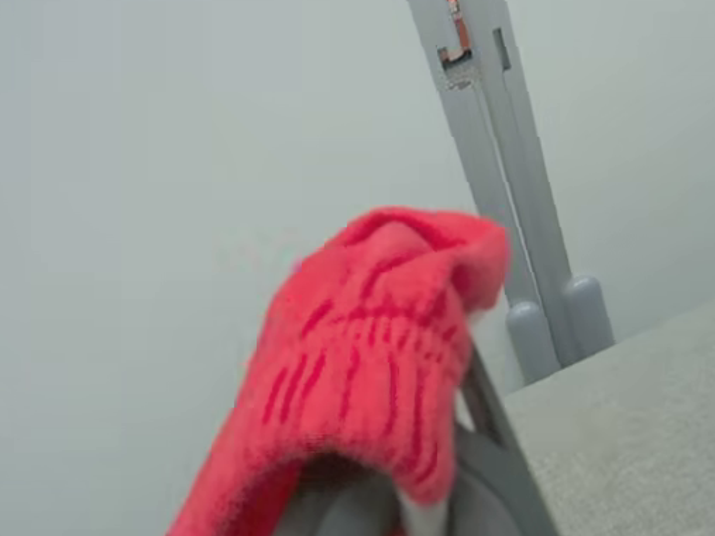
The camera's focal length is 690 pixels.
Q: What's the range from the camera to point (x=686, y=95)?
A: Its depth is about 62.9 centimeters.
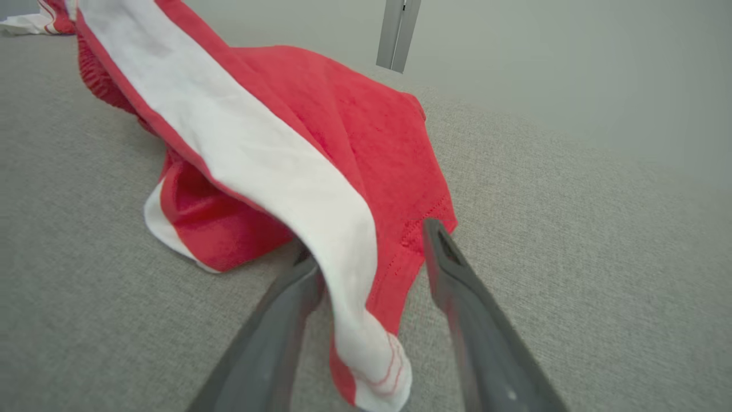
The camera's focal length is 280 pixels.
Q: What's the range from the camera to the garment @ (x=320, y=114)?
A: Its depth is about 14.1 centimeters.
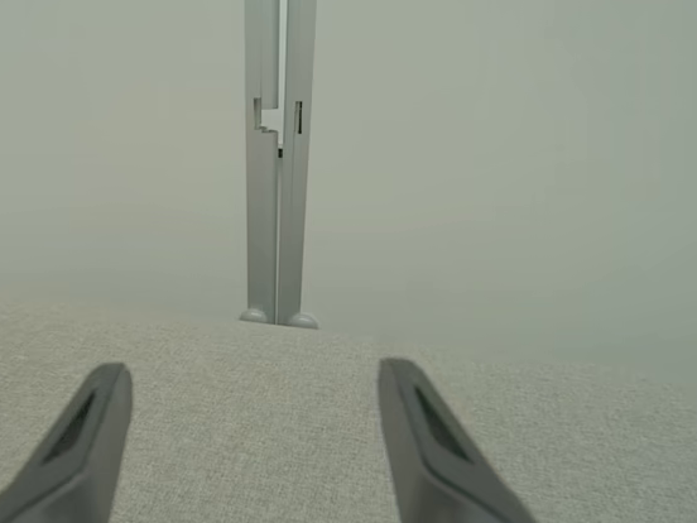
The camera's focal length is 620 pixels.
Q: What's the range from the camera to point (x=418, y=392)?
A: Its depth is about 10.1 centimeters.
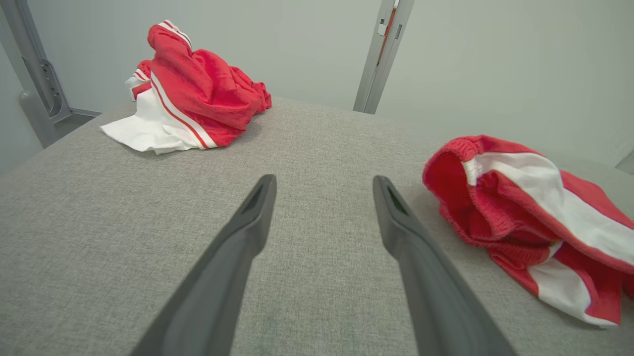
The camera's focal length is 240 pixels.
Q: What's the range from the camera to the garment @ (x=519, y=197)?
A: Its depth is about 16.5 centimeters.
